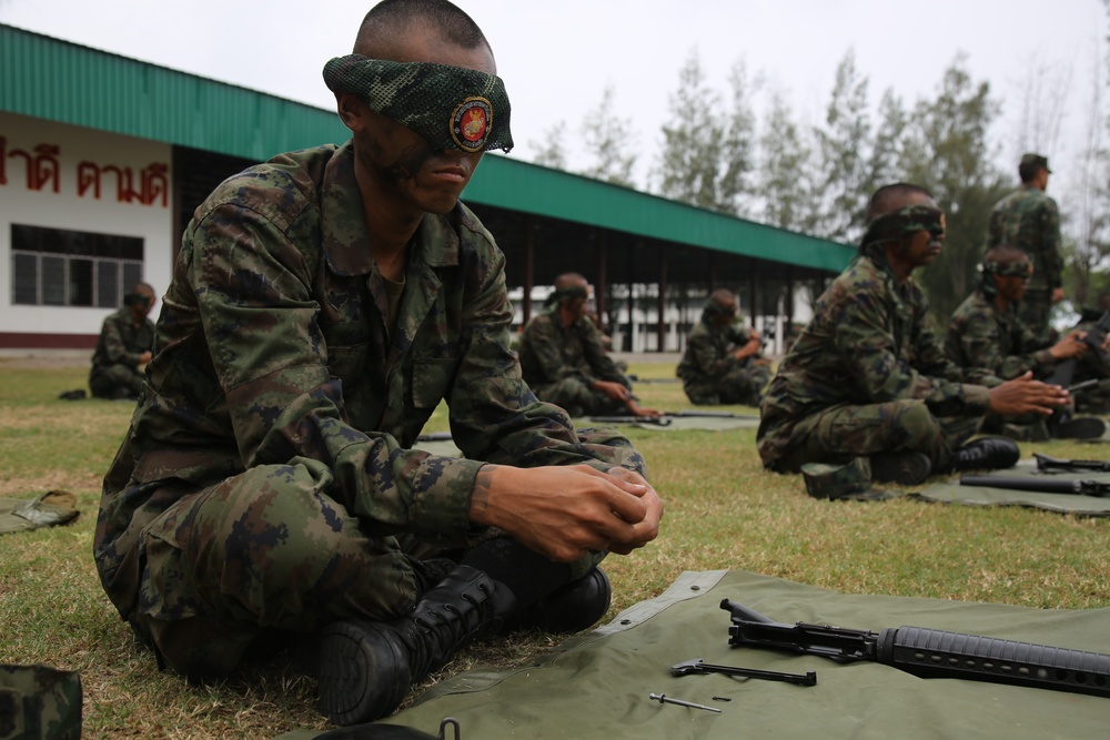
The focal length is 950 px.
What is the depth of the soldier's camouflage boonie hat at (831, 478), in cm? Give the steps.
Opposite edges: (804, 483), (871, 475)
True size ≈ 34.2 cm
Size in the image = √((871 - 804)² + (483 - 475)²) = 67 px
Depth = focal length × true size / size in the image = 950 × 34.2 / 67 = 484.9 cm
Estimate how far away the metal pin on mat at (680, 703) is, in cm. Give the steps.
Opposite edges: (649, 697), (720, 709)
True size ≈ 15.5 cm
Size in the image = √((720 - 649)² + (709 - 697)²) = 72 px
Depth = focal length × true size / size in the image = 950 × 15.5 / 72 = 204.5 cm
